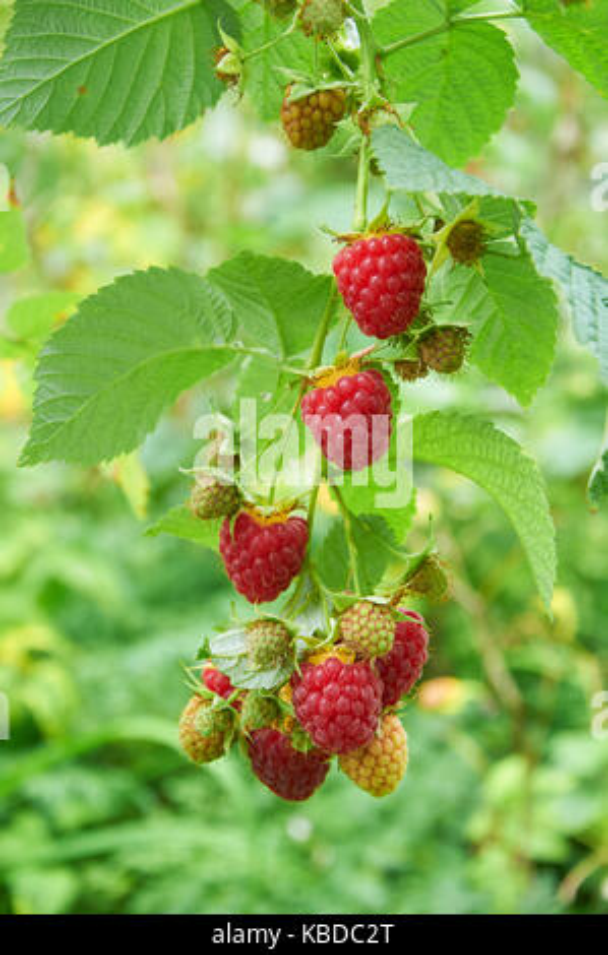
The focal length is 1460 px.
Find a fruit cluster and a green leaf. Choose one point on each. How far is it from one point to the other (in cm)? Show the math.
Fruit cluster: at (271, 543), depth ≈ 32.6 cm
Green leaf: at (125, 364), depth ≈ 33.8 cm
Offset across the image ≈ 5.3 cm
Depth offset = 33.8 − 32.6 = 1.2 cm
Straight-line distance = √(offset across the image² + depth offset²) = √(5.3² + 1.2²) = 5.4 cm
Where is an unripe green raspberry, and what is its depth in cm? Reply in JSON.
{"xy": [379, 758], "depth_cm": 33.9}
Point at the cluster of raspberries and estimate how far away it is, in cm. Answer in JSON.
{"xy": [318, 708], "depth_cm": 31.0}
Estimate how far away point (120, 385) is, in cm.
33.8
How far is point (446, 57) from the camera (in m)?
0.36
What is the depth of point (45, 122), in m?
0.35
